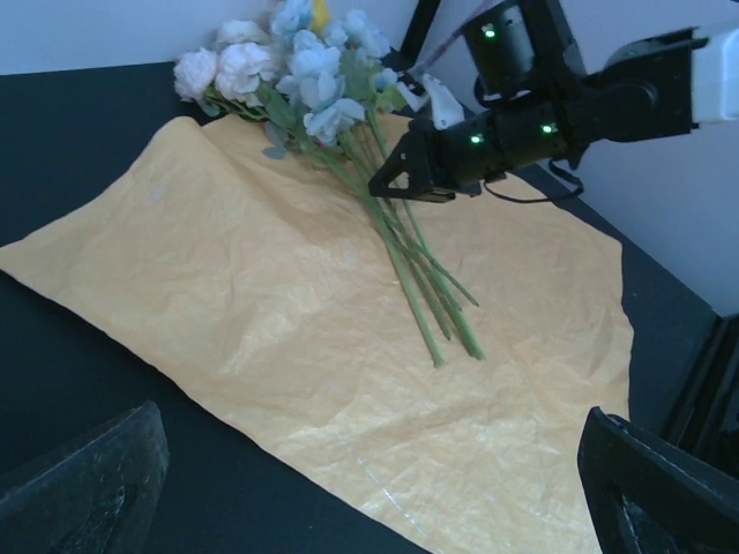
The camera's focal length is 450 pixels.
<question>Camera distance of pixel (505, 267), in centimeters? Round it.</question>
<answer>53</answer>
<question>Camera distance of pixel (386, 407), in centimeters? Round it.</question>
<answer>37</answer>
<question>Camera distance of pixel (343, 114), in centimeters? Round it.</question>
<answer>48</answer>
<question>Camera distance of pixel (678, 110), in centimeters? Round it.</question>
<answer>30</answer>
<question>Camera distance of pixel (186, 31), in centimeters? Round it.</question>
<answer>56</answer>
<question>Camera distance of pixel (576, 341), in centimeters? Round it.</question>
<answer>49</answer>
